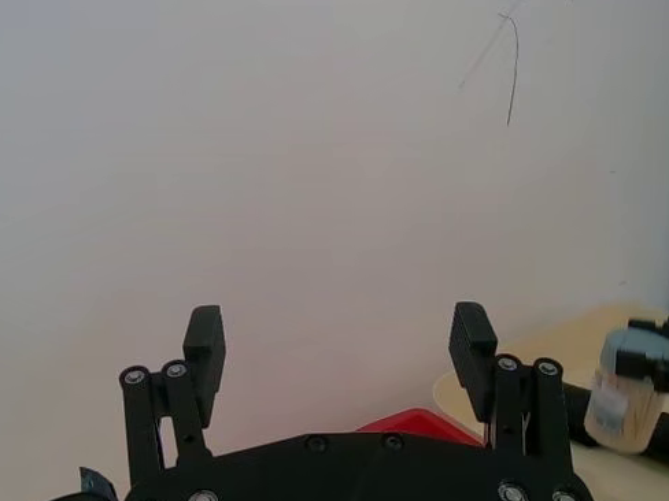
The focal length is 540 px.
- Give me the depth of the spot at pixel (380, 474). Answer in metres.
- 0.111 m
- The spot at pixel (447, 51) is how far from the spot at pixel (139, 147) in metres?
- 0.290 m
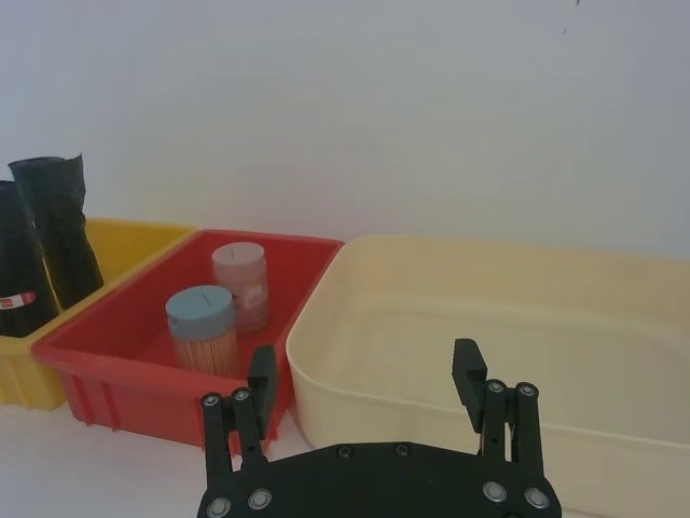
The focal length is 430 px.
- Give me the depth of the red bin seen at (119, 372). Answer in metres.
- 0.274 m
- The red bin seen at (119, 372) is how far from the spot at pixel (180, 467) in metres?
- 0.075 m
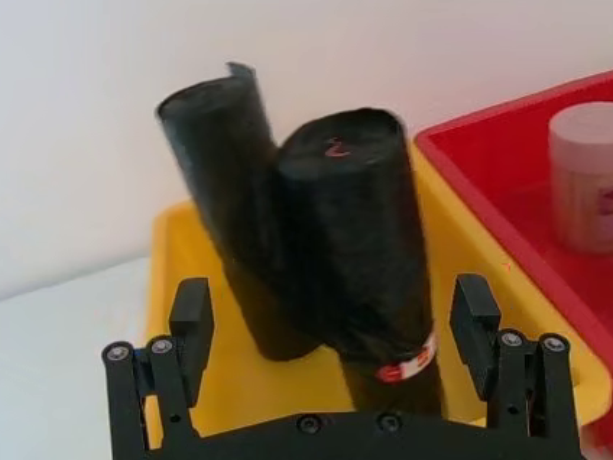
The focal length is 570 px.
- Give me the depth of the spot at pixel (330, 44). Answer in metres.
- 0.413 m
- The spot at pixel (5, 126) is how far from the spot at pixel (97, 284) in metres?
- 0.128 m
